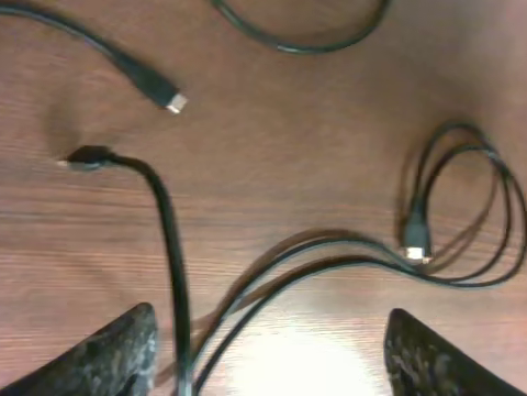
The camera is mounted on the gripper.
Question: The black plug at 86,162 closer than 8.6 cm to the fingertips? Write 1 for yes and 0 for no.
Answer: 0

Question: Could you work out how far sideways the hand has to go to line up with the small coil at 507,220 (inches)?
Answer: Around 9.7 in right.

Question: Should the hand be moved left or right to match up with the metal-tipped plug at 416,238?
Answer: From what I can see, right.

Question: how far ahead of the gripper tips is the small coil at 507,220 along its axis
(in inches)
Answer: Looks like 10.3 in.

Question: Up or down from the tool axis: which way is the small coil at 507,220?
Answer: Move down.

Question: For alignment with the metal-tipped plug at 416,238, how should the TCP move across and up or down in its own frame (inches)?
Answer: Shift 4.7 in right and 3.7 in down.

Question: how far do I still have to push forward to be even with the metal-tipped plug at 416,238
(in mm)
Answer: 191 mm or so.

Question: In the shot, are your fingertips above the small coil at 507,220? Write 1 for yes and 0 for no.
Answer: 0.

